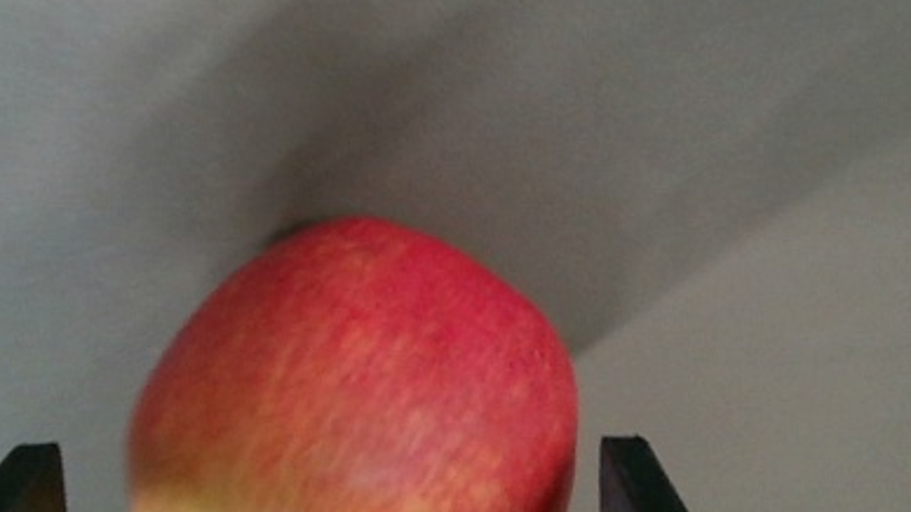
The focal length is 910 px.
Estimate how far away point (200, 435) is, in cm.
13.3
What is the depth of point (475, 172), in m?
0.185
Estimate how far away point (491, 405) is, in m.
0.137
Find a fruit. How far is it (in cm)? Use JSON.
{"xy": [353, 433], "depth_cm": 12.8}
